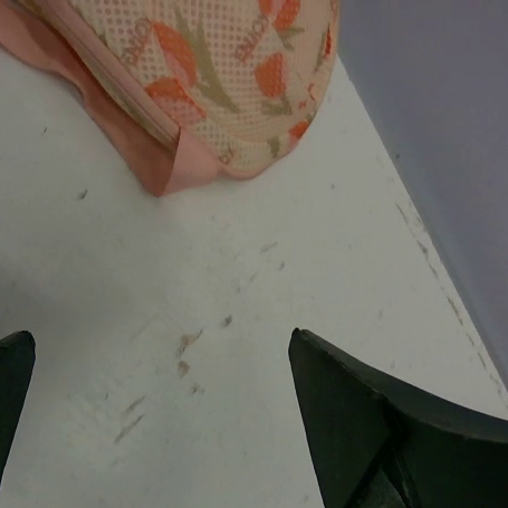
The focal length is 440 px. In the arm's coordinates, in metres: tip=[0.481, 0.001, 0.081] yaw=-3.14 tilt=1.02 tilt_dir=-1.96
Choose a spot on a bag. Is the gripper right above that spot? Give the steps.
Bag: at (202, 89)
Going straight down, the gripper lands at: (95, 331)
Offset right in the picture ~ 0.033 m
Offset up in the picture ~ 0.110 m
Picture right, in the arm's axes = (cos(yaw), sin(yaw)) = (cos(-3.14), sin(-3.14)) = (-1.000, -0.002)
Picture up, in the arm's axes = (-sin(yaw), cos(yaw)) = (0.002, -1.000)
Move = offset right * picture right + offset up * picture up = 0.033 * (-1.000, -0.002) + 0.110 * (0.002, -1.000) = (-0.033, -0.110) m
Goal = tip + move = (0.481, 0.001) + (-0.033, -0.110) = (0.448, -0.109) m
Distance to move = sqrt((-0.033)**2 + (-0.110)**2) = 0.115 m
Lined up (within 0.02 m)? 0.115 >= 0.02, so no
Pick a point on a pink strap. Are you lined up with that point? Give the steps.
Pink strap: at (31, 41)
Going straight down, the gripper lands at: (95, 331)
Offset right in the picture ~ -0.034 m
Offset up in the picture ~ 0.128 m
Picture right, in the arm's axes = (cos(yaw), sin(yaw)) = (cos(-3.14), sin(-3.14)) = (-1.000, -0.002)
Picture up, in the arm's axes = (-sin(yaw), cos(yaw)) = (0.002, -1.000)
Move = offset right * picture right + offset up * picture up = -0.034 * (-1.000, -0.002) + 0.128 * (0.002, -1.000) = (0.034, -0.128) m
Goal = tip + move = (0.481, 0.001) + (0.034, -0.128) = (0.515, -0.127) m
Distance to move = sqrt(0.034**2 + (-0.128)**2) = 0.132 m
Lined up (within 0.02 m)? 0.132 >= 0.02, so no
